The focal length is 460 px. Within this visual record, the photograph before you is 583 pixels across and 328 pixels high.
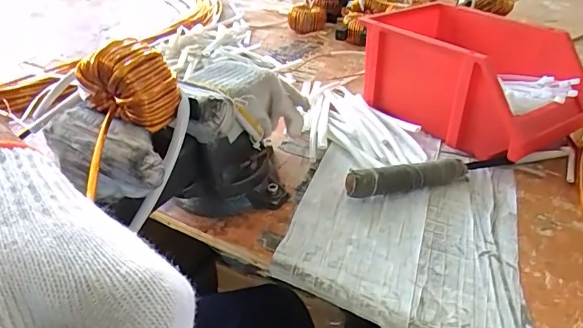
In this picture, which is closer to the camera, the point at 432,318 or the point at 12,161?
the point at 12,161

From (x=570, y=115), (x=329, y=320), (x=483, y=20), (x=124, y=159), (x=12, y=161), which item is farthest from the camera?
(x=329, y=320)

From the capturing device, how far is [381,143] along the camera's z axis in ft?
1.811

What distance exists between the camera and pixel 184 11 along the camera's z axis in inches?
44.50

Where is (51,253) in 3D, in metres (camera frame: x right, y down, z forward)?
(-0.075, 0.028, 0.144)

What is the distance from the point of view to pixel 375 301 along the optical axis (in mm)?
361

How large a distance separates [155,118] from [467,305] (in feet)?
0.922

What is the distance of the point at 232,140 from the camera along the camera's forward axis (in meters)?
0.458

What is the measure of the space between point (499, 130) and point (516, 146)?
2.5 centimetres

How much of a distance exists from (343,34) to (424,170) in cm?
48.7

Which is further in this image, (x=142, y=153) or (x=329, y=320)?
(x=329, y=320)

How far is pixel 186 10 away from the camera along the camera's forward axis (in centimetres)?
112.0

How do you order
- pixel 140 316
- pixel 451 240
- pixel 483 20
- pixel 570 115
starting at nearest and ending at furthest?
pixel 140 316 → pixel 451 240 → pixel 570 115 → pixel 483 20

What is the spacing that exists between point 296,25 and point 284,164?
0.522 meters

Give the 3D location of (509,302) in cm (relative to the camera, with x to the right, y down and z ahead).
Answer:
(16.9, 10.7, 35.6)

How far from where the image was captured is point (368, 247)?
0.411 metres

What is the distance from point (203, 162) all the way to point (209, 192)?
29 millimetres

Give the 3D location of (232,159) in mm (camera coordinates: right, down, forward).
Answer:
(-58, -5, 453)

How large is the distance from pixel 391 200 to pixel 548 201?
15.5cm

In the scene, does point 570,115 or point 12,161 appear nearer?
point 12,161

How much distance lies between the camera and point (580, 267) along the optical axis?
15.16 inches

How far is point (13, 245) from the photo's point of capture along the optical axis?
0.142 meters

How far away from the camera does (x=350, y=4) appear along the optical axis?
0.936m
